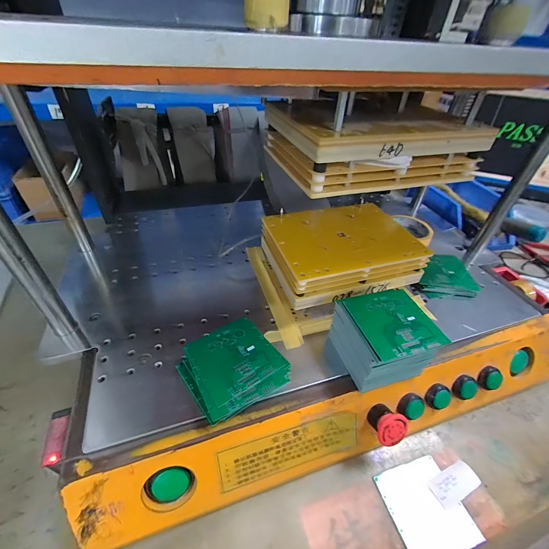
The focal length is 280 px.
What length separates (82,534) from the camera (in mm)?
258

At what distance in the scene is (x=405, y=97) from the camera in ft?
0.959

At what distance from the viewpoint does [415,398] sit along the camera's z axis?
34.3 cm

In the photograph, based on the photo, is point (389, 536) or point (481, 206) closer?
point (389, 536)

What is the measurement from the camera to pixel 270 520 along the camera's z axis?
11.72 inches

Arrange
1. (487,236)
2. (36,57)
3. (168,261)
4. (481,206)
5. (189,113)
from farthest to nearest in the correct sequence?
(189,113)
(481,206)
(487,236)
(168,261)
(36,57)

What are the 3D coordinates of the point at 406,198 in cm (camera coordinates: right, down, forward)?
(31.7, -18.2, 68.3)

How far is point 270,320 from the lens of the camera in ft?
1.288

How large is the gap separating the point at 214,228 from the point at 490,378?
493 mm

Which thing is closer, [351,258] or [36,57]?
[36,57]

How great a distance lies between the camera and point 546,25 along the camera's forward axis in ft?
5.622

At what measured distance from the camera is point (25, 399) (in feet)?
1.225

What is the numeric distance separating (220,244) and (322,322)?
0.237m

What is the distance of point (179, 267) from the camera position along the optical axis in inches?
18.02

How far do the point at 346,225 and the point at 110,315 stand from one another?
0.353 metres

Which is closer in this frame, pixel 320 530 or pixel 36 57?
pixel 36 57

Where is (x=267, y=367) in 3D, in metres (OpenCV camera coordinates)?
(-0.008, 0.101, 0.310)

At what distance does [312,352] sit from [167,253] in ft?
0.975

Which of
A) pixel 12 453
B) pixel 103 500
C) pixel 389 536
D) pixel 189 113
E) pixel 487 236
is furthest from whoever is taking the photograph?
pixel 189 113

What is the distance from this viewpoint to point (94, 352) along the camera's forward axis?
1.115 ft

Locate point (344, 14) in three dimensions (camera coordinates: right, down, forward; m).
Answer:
(0.073, -0.269, 0.294)

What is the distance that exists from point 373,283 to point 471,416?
0.755 ft

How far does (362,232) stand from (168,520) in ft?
1.306
